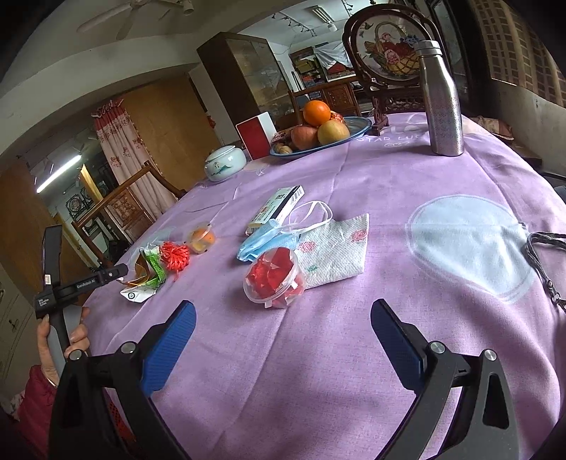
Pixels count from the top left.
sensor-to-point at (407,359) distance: 69 mm
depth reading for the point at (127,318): 260 mm
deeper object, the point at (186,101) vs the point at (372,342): The point at (186,101)
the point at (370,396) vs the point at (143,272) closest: The point at (370,396)
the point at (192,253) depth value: 343 mm
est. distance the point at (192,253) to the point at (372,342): 306 mm
